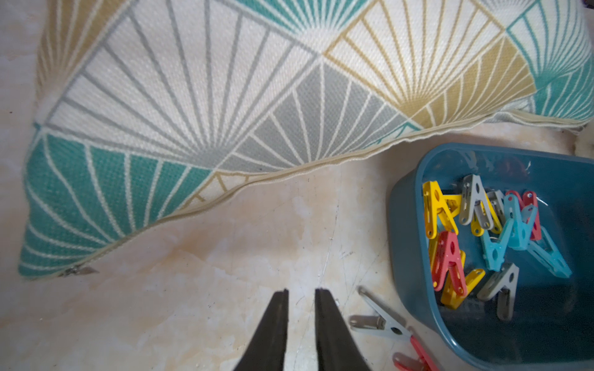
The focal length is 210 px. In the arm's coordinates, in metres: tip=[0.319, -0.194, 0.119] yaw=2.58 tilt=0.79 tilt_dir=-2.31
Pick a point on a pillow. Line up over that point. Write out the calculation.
Pillow: at (225, 96)
Going straight down, the gripper lands at: (279, 276)
Error right in the image ≈ -0.037 m
Error up in the image ≈ 0.084 m
Image right, in the arm's axes = (cos(yaw), sin(yaw)) = (cos(2.58), sin(2.58)) = (-0.846, 0.533)
Image up, in the arm's axes = (-sin(yaw), cos(yaw)) = (-0.533, -0.846)
Move = error right · image right + error up · image up = -0.037 · (-0.846, 0.533) + 0.084 · (-0.533, -0.846) = (-0.013, -0.091) m
Target = tip + move = (0.319, -0.194) + (-0.013, -0.091) = (0.306, -0.285) m
Distance to move = √((-0.013)² + (-0.091)²) = 0.092 m
Lined up to begin with (within 0.02 m)? 0.092 ≥ 0.02, so no
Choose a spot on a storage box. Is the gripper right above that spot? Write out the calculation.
Storage box: at (408, 262)
Going straight down, the gripper lands at: (279, 276)
Error right in the image ≈ 0.107 m
Error up in the image ≈ 0.012 m
Image right, in the arm's axes = (cos(yaw), sin(yaw)) = (cos(2.58), sin(2.58)) = (-0.846, 0.533)
Image up, in the arm's axes = (-sin(yaw), cos(yaw)) = (-0.533, -0.846)
Move = error right · image right + error up · image up = 0.107 · (-0.846, 0.533) + 0.012 · (-0.533, -0.846) = (-0.097, 0.047) m
Target = tip + move = (0.319, -0.194) + (-0.097, 0.047) = (0.222, -0.147) m
Distance to move = √((-0.097)² + 0.047²) = 0.108 m
Lined up (within 0.02 m)? 0.108 ≥ 0.02, so no
